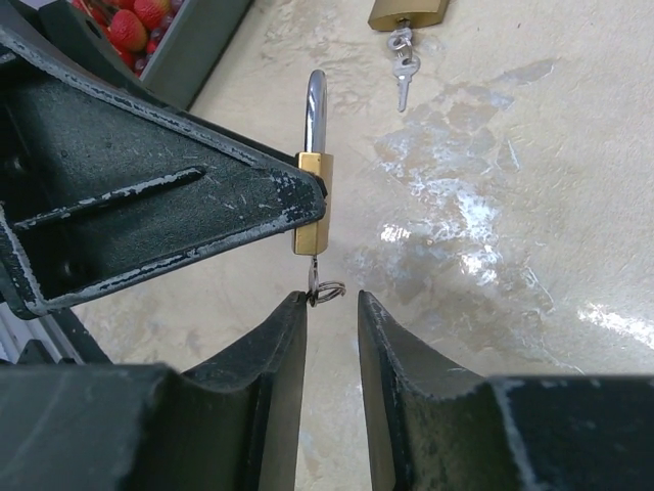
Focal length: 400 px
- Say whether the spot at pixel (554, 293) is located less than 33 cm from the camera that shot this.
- yes
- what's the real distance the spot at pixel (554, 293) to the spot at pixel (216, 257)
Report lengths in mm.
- 254 mm
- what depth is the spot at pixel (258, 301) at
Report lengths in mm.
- 300 mm
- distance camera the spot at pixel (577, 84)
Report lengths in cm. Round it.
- 22 cm
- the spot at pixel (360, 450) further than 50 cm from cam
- no
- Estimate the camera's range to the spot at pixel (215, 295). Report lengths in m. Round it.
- 0.33 m
